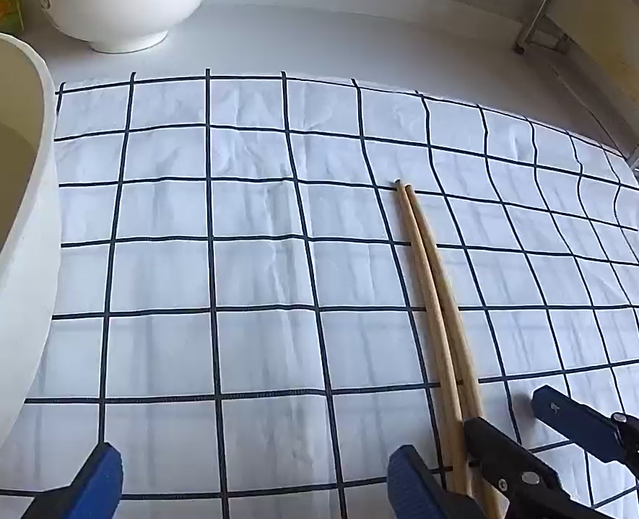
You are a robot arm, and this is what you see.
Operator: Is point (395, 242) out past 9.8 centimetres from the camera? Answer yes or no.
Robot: Yes.
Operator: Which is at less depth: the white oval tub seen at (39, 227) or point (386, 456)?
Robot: The white oval tub seen at (39, 227) is nearer the lens.
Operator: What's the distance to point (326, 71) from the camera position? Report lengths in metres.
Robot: Somewhere near 0.325 metres.
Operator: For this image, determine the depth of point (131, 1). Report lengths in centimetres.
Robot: Somewhere near 23.5 centimetres.
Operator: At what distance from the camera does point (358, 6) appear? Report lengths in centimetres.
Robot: The depth is 40.7 centimetres.
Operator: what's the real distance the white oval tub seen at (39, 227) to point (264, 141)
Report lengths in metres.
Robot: Roughly 0.156 metres in a straight line.
